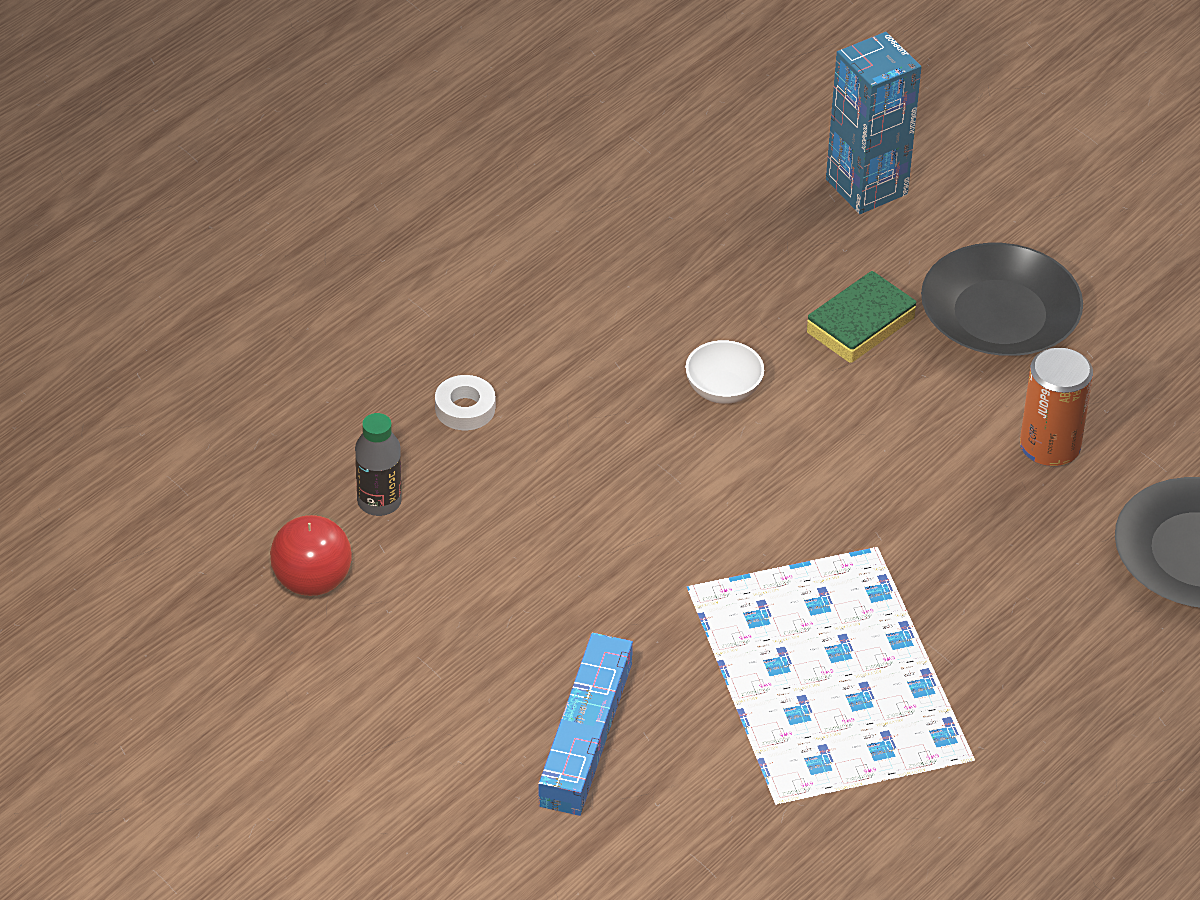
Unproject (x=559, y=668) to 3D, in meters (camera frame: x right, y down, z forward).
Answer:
(-0.041, 0.222, 3.890)

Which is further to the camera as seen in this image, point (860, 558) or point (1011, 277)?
point (1011, 277)

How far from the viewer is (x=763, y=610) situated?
394.9cm

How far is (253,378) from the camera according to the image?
13.662 feet

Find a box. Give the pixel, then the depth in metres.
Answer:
(585, 724), 3.791 metres

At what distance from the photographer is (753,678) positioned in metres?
3.886

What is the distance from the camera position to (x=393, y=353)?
13.763 feet

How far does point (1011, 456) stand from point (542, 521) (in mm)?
513

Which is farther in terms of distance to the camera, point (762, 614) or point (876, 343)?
point (876, 343)

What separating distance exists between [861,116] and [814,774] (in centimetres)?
84.1

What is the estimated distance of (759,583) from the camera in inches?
156.47

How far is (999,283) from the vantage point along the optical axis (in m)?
4.284

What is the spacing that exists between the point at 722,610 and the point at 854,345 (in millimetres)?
394

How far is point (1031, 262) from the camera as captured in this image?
14.071ft

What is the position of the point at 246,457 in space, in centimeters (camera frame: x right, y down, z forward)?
(-37.8, 0.8, 408.3)

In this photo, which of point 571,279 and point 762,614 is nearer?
point 762,614

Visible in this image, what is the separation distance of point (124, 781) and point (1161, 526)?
1.121 m

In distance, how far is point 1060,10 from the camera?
4618mm
